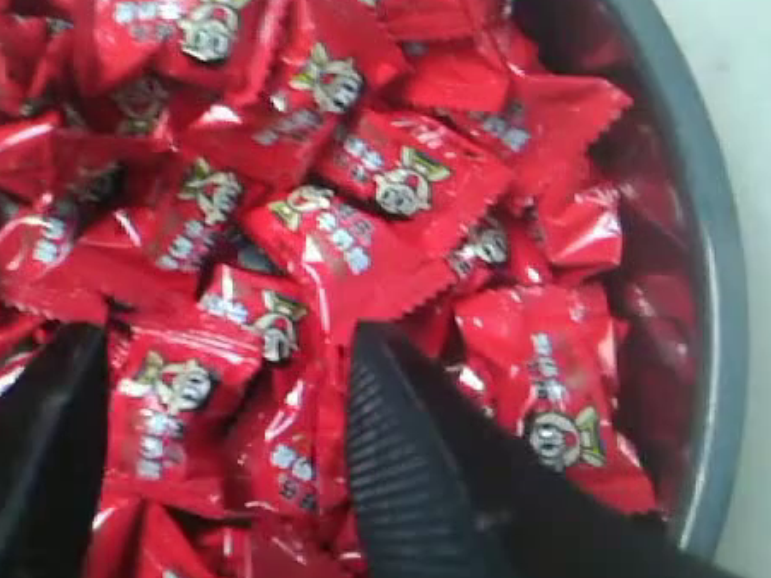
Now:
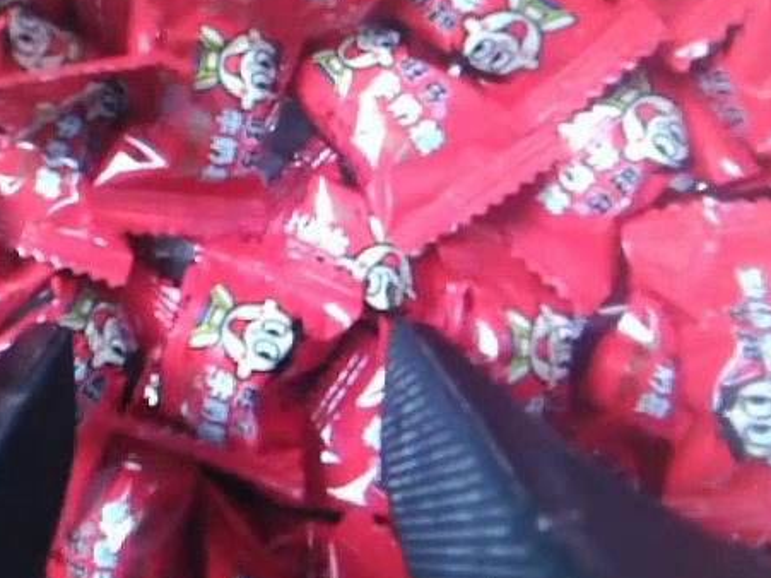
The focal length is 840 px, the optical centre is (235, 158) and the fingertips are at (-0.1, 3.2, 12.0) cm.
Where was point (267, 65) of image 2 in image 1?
[232, 199]
